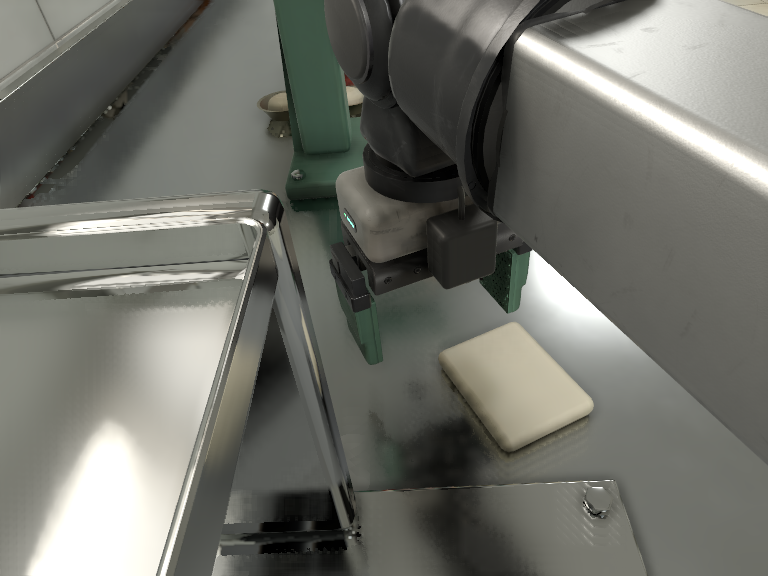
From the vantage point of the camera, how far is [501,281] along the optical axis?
1.200 feet

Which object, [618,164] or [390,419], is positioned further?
[390,419]

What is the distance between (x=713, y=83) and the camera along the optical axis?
12.4cm

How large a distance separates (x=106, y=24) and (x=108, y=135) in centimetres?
22.1

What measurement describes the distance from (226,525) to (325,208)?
1.150ft

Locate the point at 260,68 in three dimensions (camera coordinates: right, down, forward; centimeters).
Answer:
(-20.6, -36.6, 92.0)

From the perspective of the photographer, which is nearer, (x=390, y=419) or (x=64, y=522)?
(x=64, y=522)

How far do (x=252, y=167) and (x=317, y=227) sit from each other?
16.4 cm

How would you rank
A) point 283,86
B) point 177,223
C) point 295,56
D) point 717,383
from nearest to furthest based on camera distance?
point 717,383
point 177,223
point 295,56
point 283,86

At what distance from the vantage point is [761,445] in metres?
0.13

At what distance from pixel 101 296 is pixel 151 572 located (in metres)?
0.09

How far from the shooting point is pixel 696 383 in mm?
137

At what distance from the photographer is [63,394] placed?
143mm

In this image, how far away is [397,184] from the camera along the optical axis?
27.2 centimetres

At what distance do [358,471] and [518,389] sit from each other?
0.12 m

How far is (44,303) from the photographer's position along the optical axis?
17.2cm

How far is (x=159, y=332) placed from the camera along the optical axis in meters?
0.16

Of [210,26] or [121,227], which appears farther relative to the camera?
[210,26]

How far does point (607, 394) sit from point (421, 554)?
0.548 ft

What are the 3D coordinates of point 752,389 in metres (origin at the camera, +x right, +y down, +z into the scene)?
(0.082, 0.023, 0.122)

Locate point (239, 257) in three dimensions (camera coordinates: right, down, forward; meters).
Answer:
(-0.046, -0.010, 0.174)

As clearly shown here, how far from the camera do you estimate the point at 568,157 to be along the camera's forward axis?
0.15 m

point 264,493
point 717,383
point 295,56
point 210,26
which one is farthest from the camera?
point 210,26
